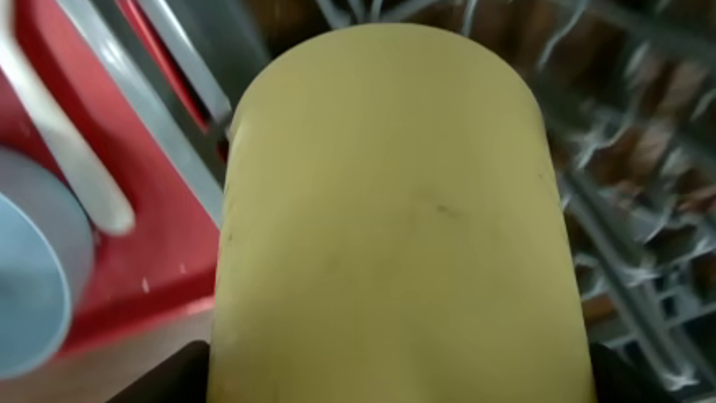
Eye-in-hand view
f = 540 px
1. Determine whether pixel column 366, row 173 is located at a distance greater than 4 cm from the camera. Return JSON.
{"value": true}
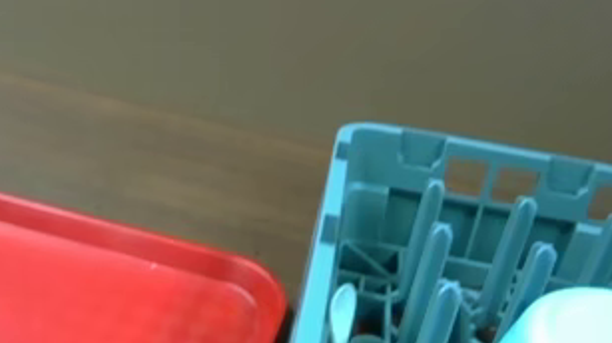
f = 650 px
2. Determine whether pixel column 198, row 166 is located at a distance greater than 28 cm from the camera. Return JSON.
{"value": true}
